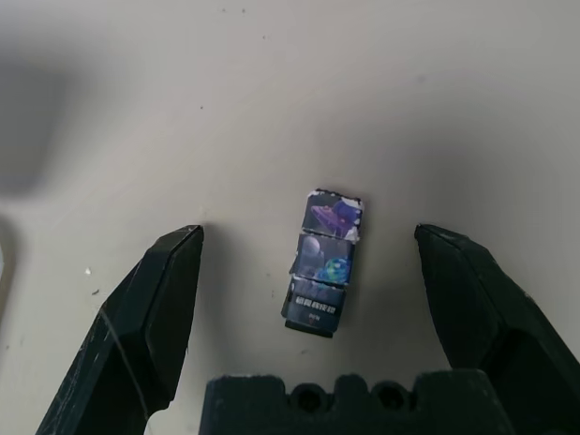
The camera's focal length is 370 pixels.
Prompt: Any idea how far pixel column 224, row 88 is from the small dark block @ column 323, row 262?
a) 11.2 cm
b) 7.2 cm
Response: b

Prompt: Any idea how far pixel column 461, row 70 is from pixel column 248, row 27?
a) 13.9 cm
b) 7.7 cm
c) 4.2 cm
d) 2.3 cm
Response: b

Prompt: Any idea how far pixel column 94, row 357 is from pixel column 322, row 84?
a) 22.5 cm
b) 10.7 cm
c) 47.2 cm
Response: b

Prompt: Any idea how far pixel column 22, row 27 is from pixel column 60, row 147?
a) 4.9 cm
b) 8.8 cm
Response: a

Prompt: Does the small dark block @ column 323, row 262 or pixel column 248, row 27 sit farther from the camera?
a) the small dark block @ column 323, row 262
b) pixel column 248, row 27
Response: b

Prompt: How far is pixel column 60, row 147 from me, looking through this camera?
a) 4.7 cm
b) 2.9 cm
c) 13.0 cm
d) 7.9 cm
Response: c

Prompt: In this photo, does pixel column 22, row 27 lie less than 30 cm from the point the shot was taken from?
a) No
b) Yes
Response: b

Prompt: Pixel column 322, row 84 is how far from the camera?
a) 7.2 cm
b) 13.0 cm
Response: b

